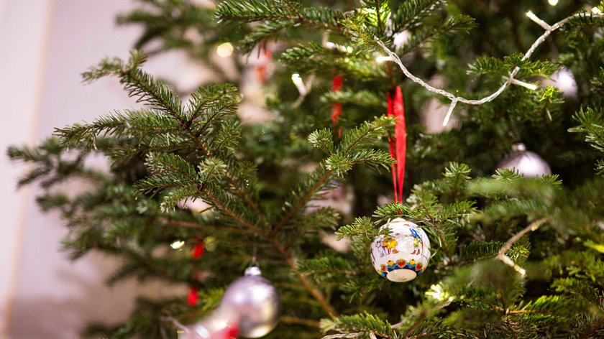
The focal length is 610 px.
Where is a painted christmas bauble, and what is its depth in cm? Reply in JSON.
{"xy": [400, 251], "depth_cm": 61.6}
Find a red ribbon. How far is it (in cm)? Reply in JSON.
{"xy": [397, 142], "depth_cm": 70.0}
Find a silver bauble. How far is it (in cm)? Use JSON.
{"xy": [525, 162], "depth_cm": 73.4}
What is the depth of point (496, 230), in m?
0.69
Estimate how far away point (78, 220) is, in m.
0.87
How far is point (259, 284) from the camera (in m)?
0.74
